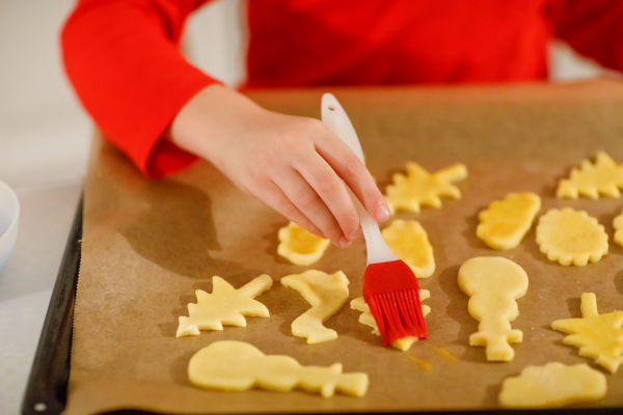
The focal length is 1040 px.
Operator: Check whether the round scalloped cookie near (571, 237) measures more than 60 mm from side to side.
Robot: No.
Operator: Check whether the white brush handle measures more than 10 mm from side to side.
Robot: Yes.
Operator: Between the pastry brush near (381, 259) and the round scalloped cookie near (571, 237), how far is it? A rough figure will do.
Robot: A straight line from the round scalloped cookie near (571, 237) to the pastry brush near (381, 259) would be 134 mm long.
Operator: distance camera the round scalloped cookie near (571, 237)
A rough figure will do.
Robot: Relative to the camera, the round scalloped cookie near (571, 237) sits at a depth of 656 mm.
Operator: Depth of the pastry brush from the viewer? A rough figure will do.
Robot: Seen from the camera, the pastry brush lies at a depth of 605 mm.
